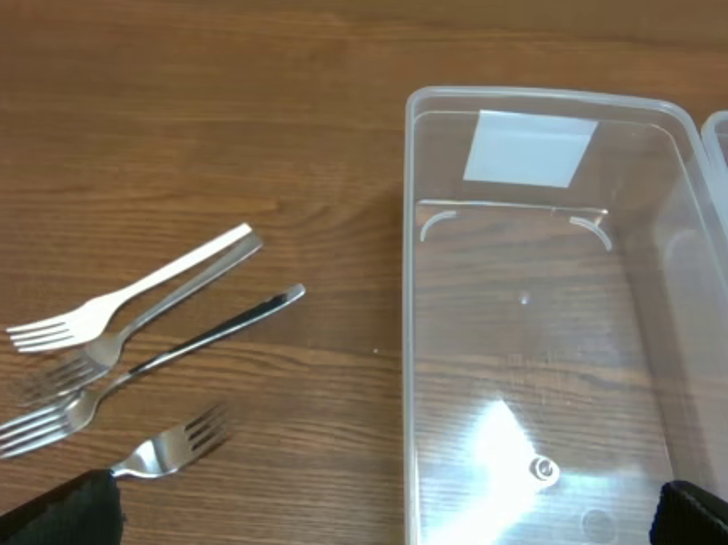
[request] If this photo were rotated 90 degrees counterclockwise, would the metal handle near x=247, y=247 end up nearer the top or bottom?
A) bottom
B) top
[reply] A
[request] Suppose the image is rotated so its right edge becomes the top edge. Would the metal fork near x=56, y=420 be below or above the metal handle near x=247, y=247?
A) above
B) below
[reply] B
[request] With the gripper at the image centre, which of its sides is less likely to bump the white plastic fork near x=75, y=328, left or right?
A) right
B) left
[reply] A
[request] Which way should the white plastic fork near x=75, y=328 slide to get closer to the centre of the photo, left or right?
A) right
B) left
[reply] A
